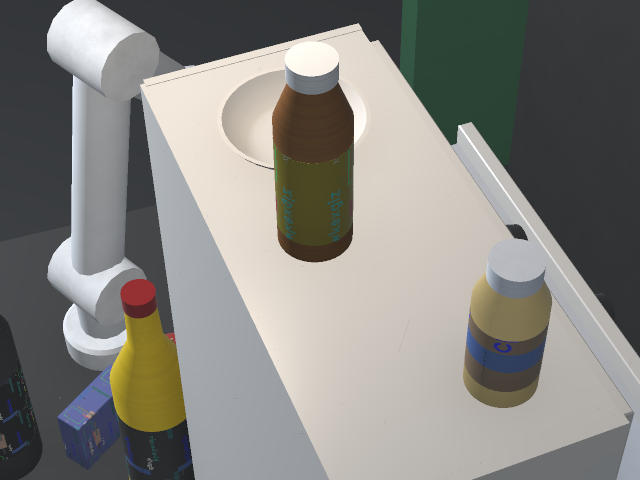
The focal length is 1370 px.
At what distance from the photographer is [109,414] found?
1384 millimetres

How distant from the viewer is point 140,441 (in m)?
1.26

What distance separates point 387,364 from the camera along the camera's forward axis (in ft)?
2.58

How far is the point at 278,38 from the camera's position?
3.15m

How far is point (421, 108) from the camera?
3.112 ft

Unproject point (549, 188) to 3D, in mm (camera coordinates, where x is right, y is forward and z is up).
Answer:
(286, 1707, 64)

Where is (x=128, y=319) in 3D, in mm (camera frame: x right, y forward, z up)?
(-164, 1172, -68)

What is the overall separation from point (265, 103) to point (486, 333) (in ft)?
0.92

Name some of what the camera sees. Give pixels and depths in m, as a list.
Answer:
- bottle [150, 392]: 1.214 m

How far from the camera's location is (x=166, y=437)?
1256 millimetres

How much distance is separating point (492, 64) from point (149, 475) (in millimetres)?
1523

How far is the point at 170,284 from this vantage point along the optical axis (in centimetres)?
109.5

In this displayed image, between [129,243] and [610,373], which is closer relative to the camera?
[610,373]

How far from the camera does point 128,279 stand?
55.61 inches

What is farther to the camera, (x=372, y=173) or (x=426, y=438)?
(x=372, y=173)

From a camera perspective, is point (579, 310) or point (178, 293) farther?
point (178, 293)

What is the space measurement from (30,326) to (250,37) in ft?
5.66

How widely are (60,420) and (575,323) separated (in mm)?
590
